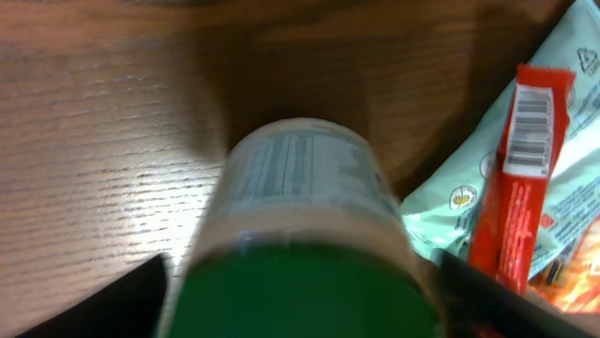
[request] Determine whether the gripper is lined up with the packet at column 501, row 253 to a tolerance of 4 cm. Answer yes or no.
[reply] no
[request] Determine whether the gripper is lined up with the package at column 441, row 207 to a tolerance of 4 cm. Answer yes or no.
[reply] no
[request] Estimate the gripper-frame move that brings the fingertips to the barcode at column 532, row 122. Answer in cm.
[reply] 8.7 to the right, 4.0 up, 3.7 forward
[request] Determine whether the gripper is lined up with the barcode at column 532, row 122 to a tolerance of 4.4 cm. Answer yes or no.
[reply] no
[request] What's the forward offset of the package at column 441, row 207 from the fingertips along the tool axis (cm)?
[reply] 4.4
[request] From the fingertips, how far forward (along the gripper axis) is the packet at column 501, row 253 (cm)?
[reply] 2.8
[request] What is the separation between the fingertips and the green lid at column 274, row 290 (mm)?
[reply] 41
